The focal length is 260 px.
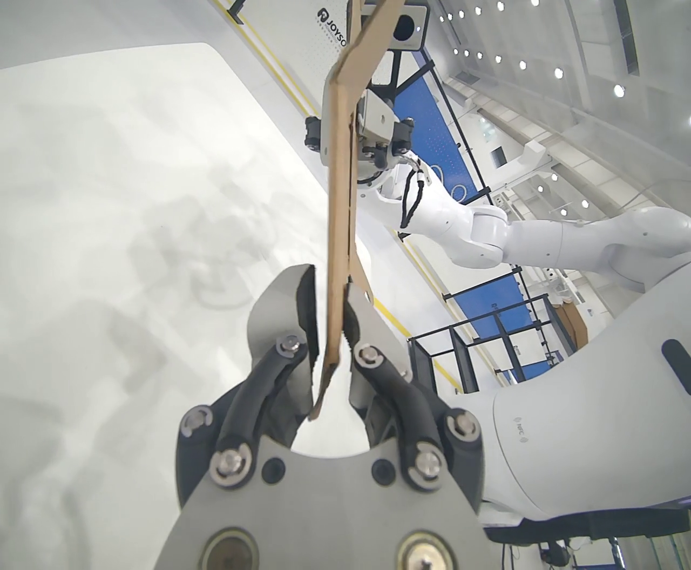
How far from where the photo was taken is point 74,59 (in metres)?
0.231

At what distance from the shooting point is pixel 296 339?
9.0cm

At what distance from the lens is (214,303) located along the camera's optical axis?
0.905 ft

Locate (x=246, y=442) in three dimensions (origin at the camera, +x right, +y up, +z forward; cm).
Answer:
(-2.0, -3.6, 6.1)

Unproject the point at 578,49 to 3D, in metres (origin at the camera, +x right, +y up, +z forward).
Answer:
(3.579, 3.462, 3.205)

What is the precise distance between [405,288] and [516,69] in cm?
524.7

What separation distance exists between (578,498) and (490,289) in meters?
3.747

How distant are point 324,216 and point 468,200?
297.5 centimetres

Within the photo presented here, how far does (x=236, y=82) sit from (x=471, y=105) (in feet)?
21.475

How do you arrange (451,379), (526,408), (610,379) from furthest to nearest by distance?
1. (451,379)
2. (526,408)
3. (610,379)

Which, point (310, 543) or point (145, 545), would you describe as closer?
point (310, 543)

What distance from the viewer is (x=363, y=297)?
0.118m

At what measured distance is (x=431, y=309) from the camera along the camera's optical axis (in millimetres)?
3225

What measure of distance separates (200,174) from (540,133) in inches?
254.10

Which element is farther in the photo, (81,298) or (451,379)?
(451,379)

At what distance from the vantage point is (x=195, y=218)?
29.5cm

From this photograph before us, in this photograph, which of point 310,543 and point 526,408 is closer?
point 310,543

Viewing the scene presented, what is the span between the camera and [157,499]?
0.564ft

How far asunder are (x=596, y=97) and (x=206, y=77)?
5.689 metres

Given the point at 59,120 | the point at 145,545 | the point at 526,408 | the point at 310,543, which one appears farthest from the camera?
the point at 526,408

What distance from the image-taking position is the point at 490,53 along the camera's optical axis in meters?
4.802

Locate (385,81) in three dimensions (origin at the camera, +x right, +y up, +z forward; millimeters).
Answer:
(500, 1890, 2262)

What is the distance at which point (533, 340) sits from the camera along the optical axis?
3548 millimetres
